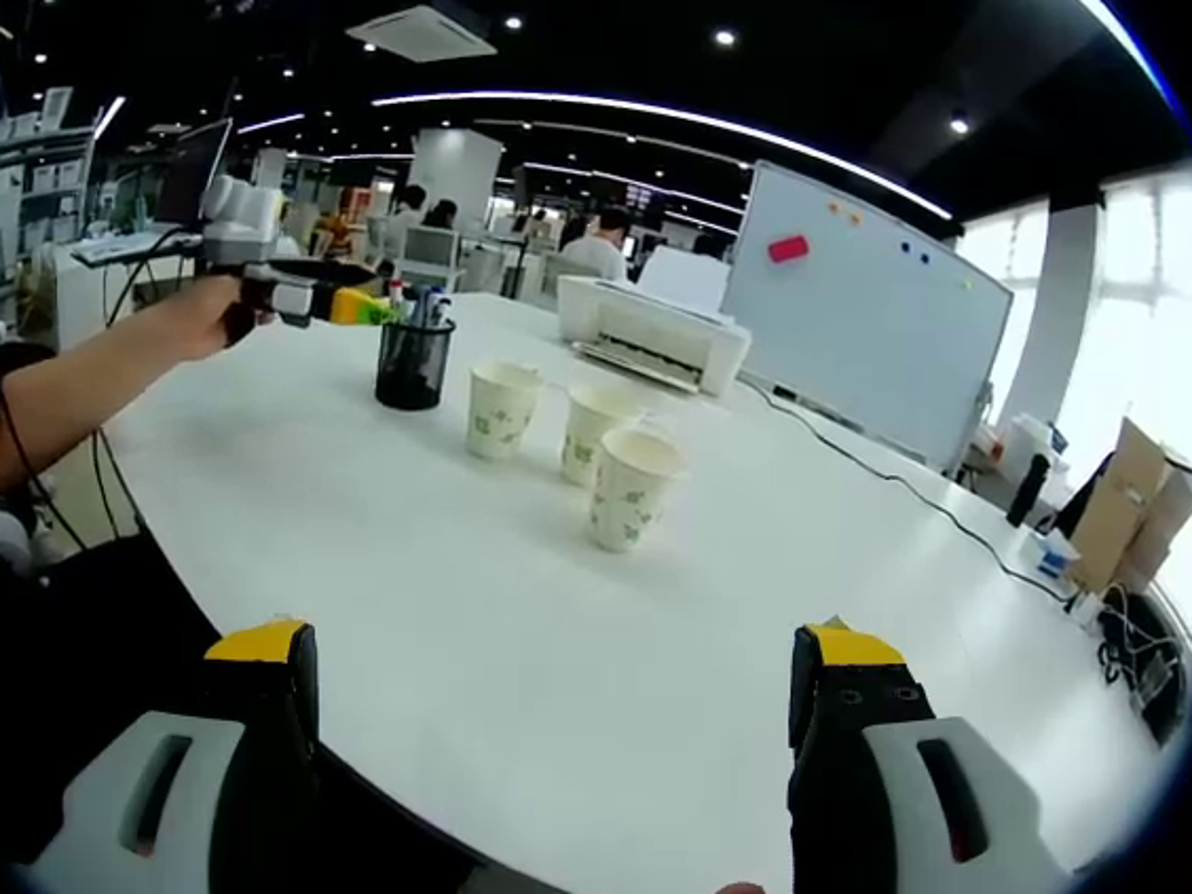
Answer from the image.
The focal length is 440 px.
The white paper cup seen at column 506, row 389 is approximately 6 centimetres in width.
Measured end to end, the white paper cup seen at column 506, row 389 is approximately 10 centimetres.
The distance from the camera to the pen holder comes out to 47 centimetres.
